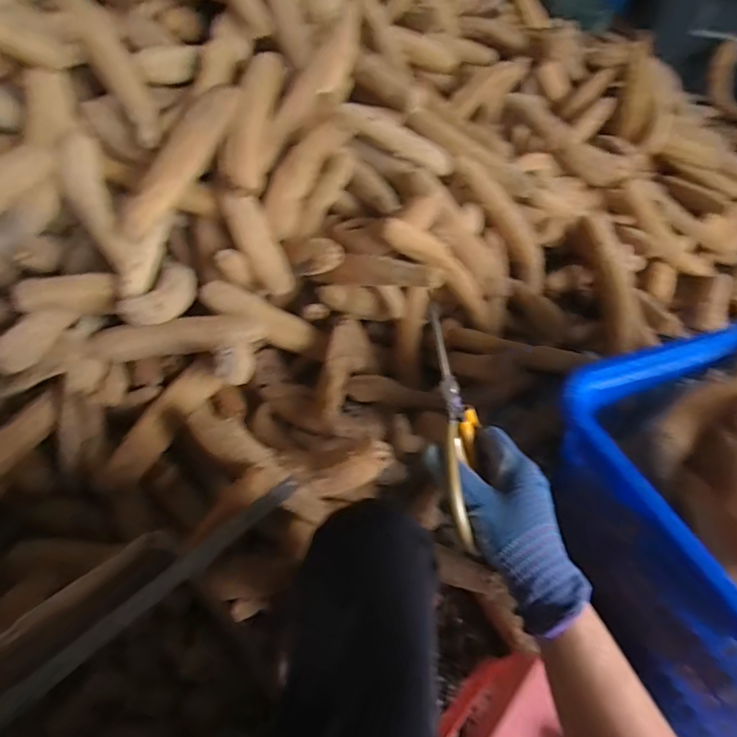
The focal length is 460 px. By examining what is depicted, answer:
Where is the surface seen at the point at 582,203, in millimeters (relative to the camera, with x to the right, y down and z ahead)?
(641, -495, 1377)

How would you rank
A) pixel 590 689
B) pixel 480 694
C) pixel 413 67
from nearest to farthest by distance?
pixel 590 689 → pixel 480 694 → pixel 413 67

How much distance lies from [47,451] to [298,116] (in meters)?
0.91

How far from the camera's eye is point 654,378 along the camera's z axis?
2.378 ft

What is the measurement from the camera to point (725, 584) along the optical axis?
48.8cm

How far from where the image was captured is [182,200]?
96.0 centimetres

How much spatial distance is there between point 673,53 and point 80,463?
9.061 feet

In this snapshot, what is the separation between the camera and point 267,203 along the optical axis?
3.451 feet

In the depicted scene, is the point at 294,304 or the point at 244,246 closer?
the point at 244,246

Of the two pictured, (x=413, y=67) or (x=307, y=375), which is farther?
(x=413, y=67)

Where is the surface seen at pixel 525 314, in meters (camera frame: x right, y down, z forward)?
(0.409, -0.141, 1.201)

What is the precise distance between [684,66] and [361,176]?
1939 mm

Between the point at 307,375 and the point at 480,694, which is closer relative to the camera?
the point at 480,694

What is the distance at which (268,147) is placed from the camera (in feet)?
3.28

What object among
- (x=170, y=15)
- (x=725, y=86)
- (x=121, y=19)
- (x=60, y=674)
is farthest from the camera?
(x=725, y=86)

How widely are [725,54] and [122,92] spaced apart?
2.40 meters

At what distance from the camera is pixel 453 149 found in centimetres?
116.2

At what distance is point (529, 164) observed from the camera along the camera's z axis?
132.5 cm

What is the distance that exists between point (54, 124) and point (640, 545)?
1.23 meters

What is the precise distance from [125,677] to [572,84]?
2.01 meters

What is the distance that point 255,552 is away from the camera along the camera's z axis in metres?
0.81

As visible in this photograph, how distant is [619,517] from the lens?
632 mm

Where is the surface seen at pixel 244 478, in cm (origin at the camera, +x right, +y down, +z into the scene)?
(-21.5, 19.1, 79.6)
